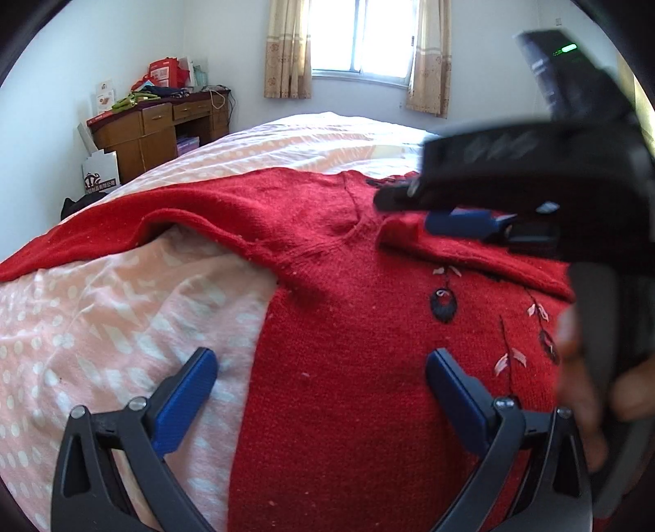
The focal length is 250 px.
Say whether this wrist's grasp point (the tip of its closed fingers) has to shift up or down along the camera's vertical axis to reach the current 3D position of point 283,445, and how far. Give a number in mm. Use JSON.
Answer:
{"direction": "down", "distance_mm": 25}

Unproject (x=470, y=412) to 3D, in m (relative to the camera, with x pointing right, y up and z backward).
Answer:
(0.050, -0.044, -0.063)

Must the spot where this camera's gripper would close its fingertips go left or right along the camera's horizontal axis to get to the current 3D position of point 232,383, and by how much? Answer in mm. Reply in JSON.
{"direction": "left", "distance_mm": 37}

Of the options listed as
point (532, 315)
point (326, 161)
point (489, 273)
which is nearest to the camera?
point (532, 315)

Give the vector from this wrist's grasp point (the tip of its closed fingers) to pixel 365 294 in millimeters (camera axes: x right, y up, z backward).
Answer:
(25, 27, -5)

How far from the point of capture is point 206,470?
6.5 cm

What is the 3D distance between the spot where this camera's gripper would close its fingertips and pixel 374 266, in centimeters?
6.1

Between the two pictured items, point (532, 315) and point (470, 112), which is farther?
point (470, 112)

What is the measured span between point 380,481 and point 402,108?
229.2 cm

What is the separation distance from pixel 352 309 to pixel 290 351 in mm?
39

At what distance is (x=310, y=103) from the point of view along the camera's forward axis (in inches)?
69.07

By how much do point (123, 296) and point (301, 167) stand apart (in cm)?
24.2

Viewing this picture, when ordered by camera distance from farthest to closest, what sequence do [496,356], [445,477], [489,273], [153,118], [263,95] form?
[263,95] → [153,118] → [489,273] → [496,356] → [445,477]

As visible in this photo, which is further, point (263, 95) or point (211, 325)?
point (263, 95)

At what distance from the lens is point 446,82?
4.361 feet

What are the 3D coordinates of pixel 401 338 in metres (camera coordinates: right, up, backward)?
(0.040, -0.028, -0.115)

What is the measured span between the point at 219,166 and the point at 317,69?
2073 millimetres

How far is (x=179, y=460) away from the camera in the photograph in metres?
0.07

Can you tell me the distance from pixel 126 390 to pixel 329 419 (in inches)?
3.46

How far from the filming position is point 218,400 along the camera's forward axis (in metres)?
0.09

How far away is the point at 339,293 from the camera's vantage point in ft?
0.43

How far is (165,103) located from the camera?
1045mm

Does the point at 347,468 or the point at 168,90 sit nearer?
the point at 347,468

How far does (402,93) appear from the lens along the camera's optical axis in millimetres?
1578

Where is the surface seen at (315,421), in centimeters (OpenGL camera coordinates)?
(-0.2, -5.3, -8.4)

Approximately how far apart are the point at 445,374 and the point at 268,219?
0.14 meters

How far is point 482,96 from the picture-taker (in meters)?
1.34
